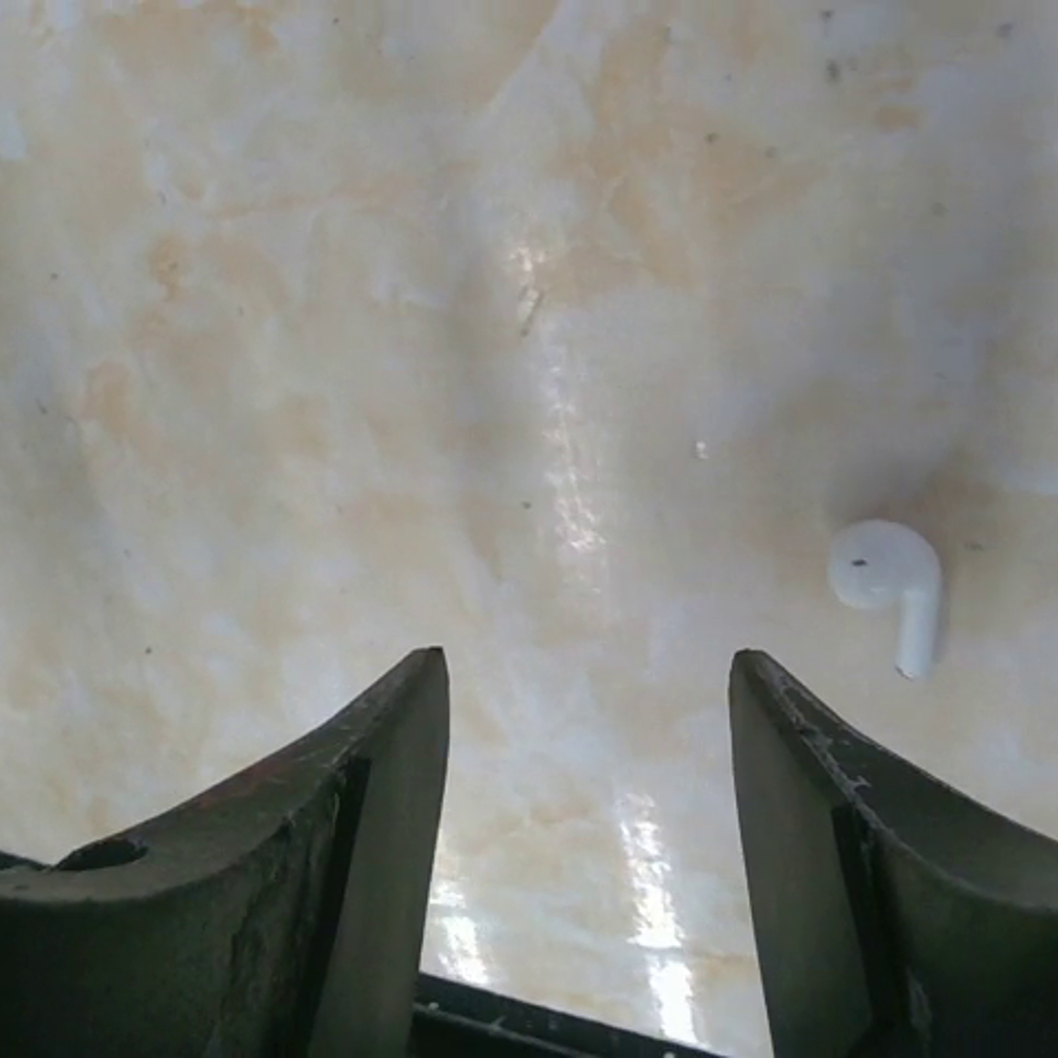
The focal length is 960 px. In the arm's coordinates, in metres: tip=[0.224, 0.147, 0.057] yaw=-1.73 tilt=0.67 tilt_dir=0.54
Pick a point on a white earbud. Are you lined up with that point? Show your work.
White earbud: pixel (884, 563)
Spot straight below the gripper: (704, 559)
Offset right in the picture ~ 0.034 m
Offset up in the picture ~ 0.007 m
Picture right, in the arm's axes = (cos(yaw), sin(yaw)) = (cos(-1.73), sin(-1.73)) = (-0.159, -0.987)
Picture up, in the arm's axes = (-sin(yaw), cos(yaw)) = (0.987, -0.159)
Move = offset right * picture right + offset up * picture up = 0.034 * (-0.159, -0.987) + 0.007 * (0.987, -0.159) = (0.002, -0.035) m
Goal = tip + move = (0.224, 0.147) + (0.002, -0.035) = (0.226, 0.112) m
Length of the move = sqrt(0.002**2 + (-0.035)**2) = 0.035 m
Lined up (within 0.02 m)? 0.035 >= 0.02, so no
